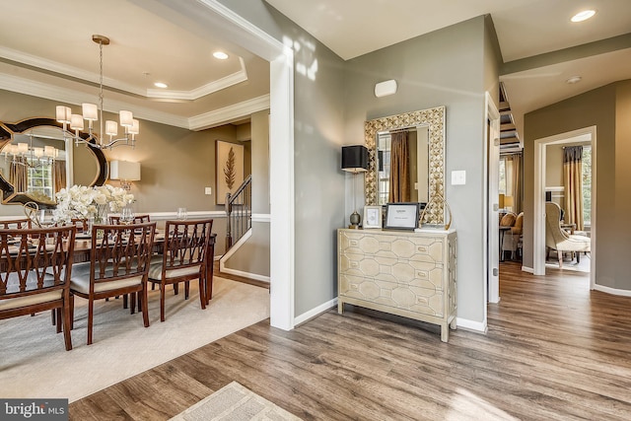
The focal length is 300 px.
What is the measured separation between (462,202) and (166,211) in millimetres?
4770

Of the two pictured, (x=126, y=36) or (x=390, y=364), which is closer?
(x=390, y=364)

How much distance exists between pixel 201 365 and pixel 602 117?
5.42 meters

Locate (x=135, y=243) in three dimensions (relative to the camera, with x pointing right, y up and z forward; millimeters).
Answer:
(-1624, -294, 2684)

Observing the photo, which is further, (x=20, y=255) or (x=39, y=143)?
(x=39, y=143)

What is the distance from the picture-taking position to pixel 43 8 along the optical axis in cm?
249

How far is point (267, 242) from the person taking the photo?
4406mm

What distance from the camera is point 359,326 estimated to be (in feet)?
8.92

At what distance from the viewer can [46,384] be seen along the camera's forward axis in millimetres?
1817

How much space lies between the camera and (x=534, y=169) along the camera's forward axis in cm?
481

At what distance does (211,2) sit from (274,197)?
1.49 m

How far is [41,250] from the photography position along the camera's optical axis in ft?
7.21

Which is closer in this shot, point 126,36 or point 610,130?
point 126,36

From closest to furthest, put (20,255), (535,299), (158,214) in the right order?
(20,255) < (535,299) < (158,214)

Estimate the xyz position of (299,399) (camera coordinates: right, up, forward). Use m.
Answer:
(-0.09, -1.08, 1.70)

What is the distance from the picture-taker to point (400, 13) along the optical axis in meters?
2.55

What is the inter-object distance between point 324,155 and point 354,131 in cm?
54

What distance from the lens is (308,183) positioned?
2869mm

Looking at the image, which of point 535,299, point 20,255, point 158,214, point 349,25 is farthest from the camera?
point 158,214

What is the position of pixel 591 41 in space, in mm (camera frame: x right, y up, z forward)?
(2857, 1748, 3082)

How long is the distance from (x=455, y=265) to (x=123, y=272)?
3.00m

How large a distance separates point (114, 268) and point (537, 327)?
12.3 feet

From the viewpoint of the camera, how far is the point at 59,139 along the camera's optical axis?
411cm
